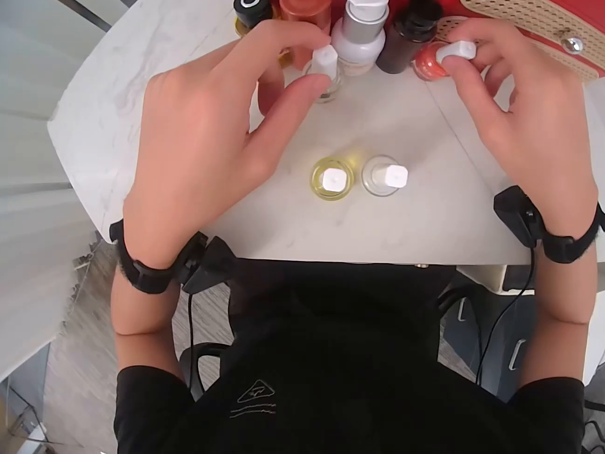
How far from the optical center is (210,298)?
1104mm

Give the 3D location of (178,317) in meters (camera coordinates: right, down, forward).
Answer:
(-0.578, 0.400, 1.172)

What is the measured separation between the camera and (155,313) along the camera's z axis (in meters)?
0.266

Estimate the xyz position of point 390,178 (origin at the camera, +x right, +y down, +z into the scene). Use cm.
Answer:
(5.2, -2.9, 16.3)

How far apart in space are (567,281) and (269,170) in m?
0.295

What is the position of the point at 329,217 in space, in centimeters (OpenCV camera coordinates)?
(2.3, -0.8, 24.8)

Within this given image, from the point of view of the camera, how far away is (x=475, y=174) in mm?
232

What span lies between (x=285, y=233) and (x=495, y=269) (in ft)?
1.318

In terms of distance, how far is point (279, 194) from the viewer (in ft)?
0.810

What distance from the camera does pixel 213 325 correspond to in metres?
1.094

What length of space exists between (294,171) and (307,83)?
0.323ft

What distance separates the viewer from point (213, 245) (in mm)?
224

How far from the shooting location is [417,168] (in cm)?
23.4

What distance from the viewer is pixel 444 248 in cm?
24.4

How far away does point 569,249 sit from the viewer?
0.489 feet
